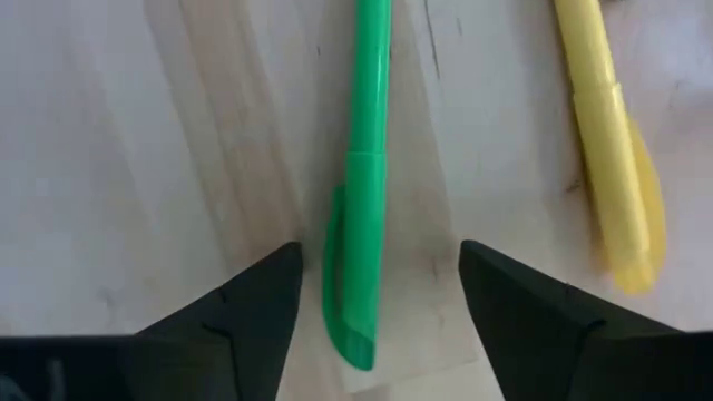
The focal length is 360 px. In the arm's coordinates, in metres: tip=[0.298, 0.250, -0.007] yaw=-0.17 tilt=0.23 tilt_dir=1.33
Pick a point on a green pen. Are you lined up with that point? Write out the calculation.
Green pen: at (364, 177)
Where the gripper would land: (390, 259)
Error right in the image ≈ -0.009 m
Error up in the image ≈ 0.026 m
Image right, in the arm's axes = (cos(yaw), sin(yaw)) = (cos(-0.17), sin(-0.17)) = (0.986, -0.169)
Image up, in the arm's axes = (-sin(yaw), cos(yaw)) = (0.169, 0.986)
Move = error right * image right + error up * image up = -0.009 * (0.986, -0.169) + 0.026 * (0.169, 0.986) = (-0.004, 0.027) m
Target = tip + move = (0.298, 0.250) + (-0.004, 0.027) = (0.294, 0.277) m
Distance to move = sqrt((-0.004)^2 + 0.027^2) = 0.027 m
Lined up (within 0.02 m)? 0.027 >= 0.02, so no
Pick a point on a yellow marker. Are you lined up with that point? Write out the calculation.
Yellow marker: at (612, 167)
Where the gripper would land: (390, 259)
Error right in the image ≈ 0.062 m
Error up in the image ≈ 0.029 m
Image right, in the arm's axes = (cos(yaw), sin(yaw)) = (cos(-0.17), sin(-0.17)) = (0.986, -0.169)
Image up, in the arm's axes = (-sin(yaw), cos(yaw)) = (0.169, 0.986)
Move = error right * image right + error up * image up = 0.062 * (0.986, -0.169) + 0.029 * (0.169, 0.986) = (0.066, 0.018) m
Target = tip + move = (0.298, 0.250) + (0.066, 0.018) = (0.364, 0.268) m
Distance to move = sqrt(0.066^2 + 0.018^2) = 0.068 m
Lined up (within 0.02 m)? 0.068 >= 0.02, so no
